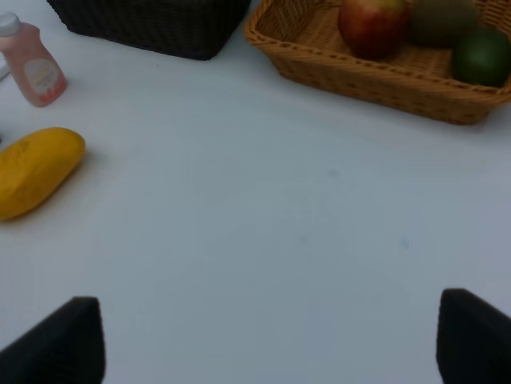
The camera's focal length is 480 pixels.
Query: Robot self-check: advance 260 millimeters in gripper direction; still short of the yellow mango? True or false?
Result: True
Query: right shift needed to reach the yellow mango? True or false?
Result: False
